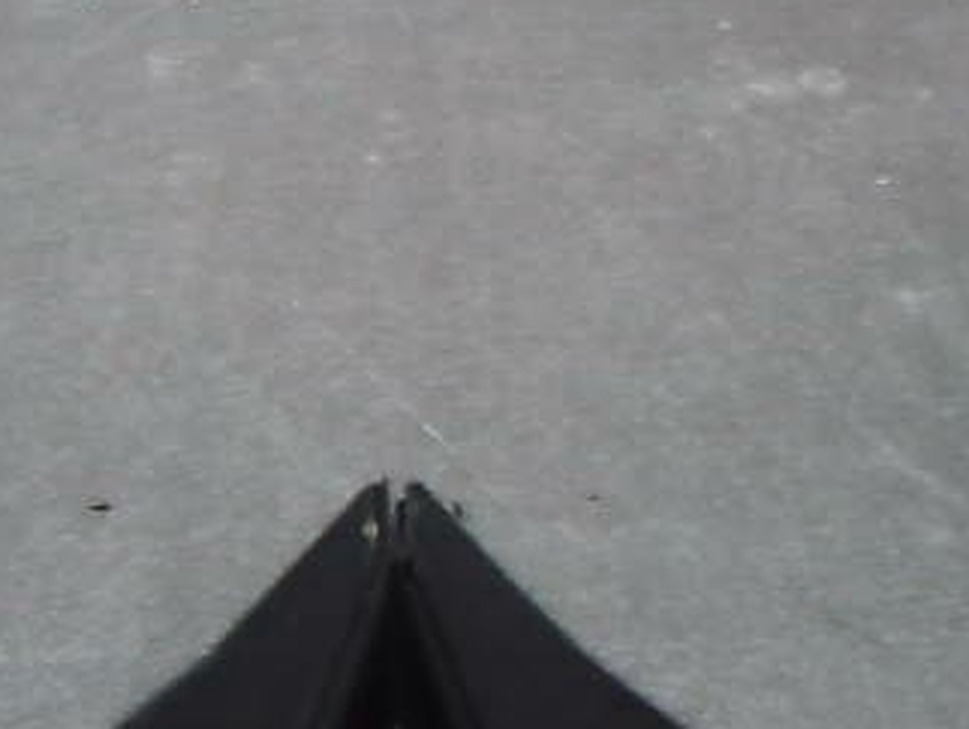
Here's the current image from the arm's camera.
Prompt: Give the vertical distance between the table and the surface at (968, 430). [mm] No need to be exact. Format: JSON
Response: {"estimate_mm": 0}

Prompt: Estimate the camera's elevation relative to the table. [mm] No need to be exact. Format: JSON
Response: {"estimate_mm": 203}

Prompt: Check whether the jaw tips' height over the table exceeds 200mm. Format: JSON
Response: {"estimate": false}

